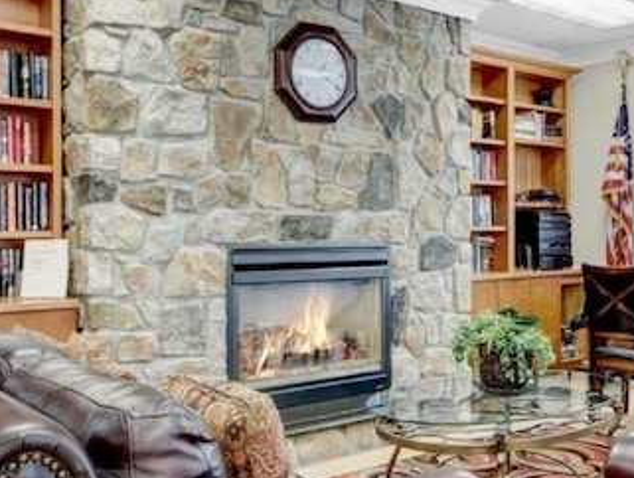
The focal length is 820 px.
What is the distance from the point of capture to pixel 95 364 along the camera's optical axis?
2.09m

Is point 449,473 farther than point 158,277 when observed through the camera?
No

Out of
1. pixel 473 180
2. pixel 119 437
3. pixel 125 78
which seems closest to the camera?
pixel 119 437

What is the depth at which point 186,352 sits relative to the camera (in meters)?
3.83

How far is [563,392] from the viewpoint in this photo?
125 inches

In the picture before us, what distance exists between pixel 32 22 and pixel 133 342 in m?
1.65

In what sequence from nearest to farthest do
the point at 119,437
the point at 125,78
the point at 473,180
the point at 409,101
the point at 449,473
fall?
the point at 119,437
the point at 449,473
the point at 125,78
the point at 409,101
the point at 473,180

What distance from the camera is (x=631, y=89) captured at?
614 centimetres

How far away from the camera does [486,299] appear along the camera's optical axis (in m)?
5.38

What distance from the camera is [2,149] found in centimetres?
385

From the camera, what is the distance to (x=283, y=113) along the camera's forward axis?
13.8ft

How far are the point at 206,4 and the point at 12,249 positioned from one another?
1469 millimetres

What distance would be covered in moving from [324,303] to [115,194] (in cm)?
134

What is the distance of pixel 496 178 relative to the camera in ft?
19.6

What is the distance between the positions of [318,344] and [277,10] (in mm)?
1762

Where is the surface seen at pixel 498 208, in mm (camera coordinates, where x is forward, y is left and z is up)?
(5943, -1321, 220)

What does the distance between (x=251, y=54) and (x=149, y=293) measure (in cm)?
128

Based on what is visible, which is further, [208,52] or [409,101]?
[409,101]

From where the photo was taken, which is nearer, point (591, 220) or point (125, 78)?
point (125, 78)

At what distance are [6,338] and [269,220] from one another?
7.60 ft

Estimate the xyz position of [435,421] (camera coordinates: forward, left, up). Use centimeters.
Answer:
(280, -41, -63)

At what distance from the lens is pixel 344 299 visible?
179 inches

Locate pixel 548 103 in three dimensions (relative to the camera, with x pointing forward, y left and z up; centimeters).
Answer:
(653, -184, 107)
